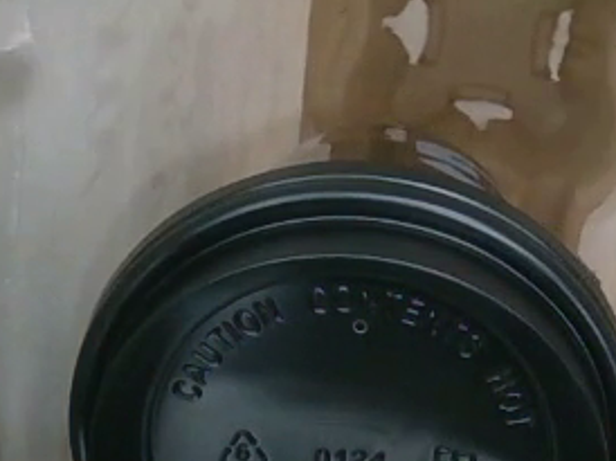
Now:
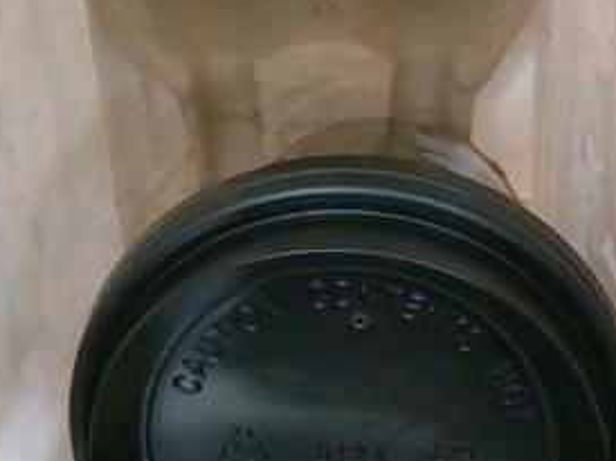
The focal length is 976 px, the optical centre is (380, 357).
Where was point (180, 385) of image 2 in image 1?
moved
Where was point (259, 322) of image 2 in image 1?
moved
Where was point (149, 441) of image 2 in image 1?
moved
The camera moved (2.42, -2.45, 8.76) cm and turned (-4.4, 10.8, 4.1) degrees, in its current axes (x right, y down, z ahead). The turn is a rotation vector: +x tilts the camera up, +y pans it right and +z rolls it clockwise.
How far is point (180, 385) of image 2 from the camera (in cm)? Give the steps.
Match in image 1: it moved, so can't triangulate
Depth ≈ 13.4 cm
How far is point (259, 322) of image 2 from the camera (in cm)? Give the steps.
Match in image 1: it moved, so can't triangulate
Depth ≈ 13.0 cm
